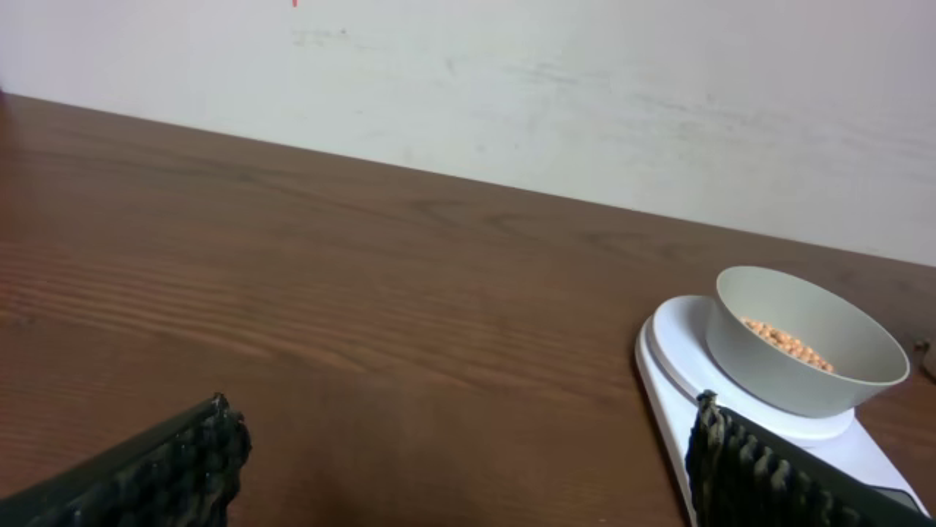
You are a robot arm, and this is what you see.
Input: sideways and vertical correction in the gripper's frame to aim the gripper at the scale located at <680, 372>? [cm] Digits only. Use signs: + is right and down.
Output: [14.2, 13.4]
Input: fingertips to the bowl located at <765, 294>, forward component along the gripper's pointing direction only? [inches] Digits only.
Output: 9.7
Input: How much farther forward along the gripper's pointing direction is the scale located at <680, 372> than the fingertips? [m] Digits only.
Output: 0.184
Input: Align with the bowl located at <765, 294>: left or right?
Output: right
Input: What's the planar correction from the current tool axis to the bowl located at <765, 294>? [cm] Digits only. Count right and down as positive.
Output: [22.7, 10.9]
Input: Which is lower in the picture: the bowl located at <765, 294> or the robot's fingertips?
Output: the robot's fingertips
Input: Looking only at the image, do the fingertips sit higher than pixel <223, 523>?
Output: yes
